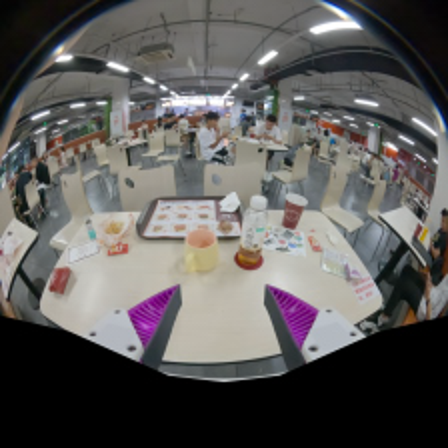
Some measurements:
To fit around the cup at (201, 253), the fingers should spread 8.5 cm.
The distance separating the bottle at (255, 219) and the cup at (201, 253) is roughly 16.1 cm.
